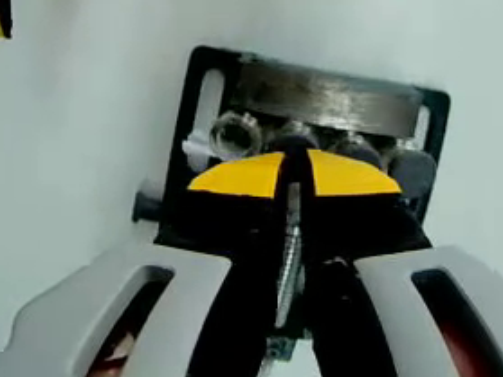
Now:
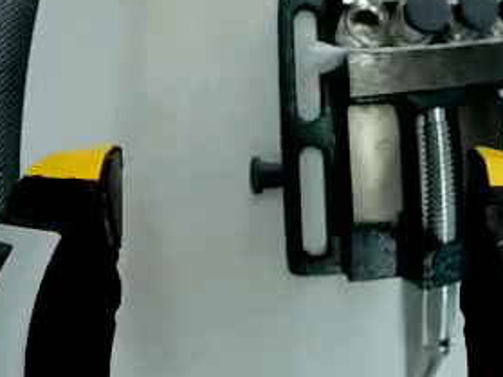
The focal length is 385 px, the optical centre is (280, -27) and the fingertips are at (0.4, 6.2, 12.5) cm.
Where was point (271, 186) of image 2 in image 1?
[148, 219]
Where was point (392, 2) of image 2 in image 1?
[280, 119]
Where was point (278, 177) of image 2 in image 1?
[155, 213]
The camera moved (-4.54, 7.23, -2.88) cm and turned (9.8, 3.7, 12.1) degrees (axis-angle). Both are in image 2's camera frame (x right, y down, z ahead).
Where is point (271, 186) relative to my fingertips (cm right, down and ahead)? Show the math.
Match in image 1: (148, 219)
Lens distortion: too large to triangulate
Depth ≈ 16.8 cm
Right of the camera ≈ -0.5 cm
Down from the camera ≈ 10.4 cm
From the fingertips = (right, down, depth) − fingertips = (-0.5, 10.4, 16.8) − (0.4, 6.2, 12.5) = (-0.9, 4.2, 4.3) cm
Between the fingers? no
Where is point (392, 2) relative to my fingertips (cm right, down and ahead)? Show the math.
Match in image 1: (280, 119)
Lens distortion: small
Without the rotation = (280, 119) rotated by (-9.8, -3.7, -12.1) degrees = (295, 199)
Disparity in y = 199 − 2 = 197 px
Pixels from centre = 199 − (-27) = 226 px
Depth = (focal length × move down − pixels from centre × move ahead) / disparity = (385 × 7.23 − 226 × (-2.88)) / 197 = (2783.55 − (-650.88)) / 197 = 3434.43 / 197 = 17.4 cm
Right of the camera = (x − centre x) × depth / focal length = (392 − 280) × 17.4 / 385 = 5.1 cm
Down from the camera = (y − centre y) × depth / focal length = (2 − (-27)) × 17.4 / 385 = 1.3 cm
From the fingertips = (right, down, depth) − fingertips = (5.1, 1.3, 17.4) − (0.4, 6.2, 12.5) = (4.7, -4.9, 4.9) cm
Between the fingers? no
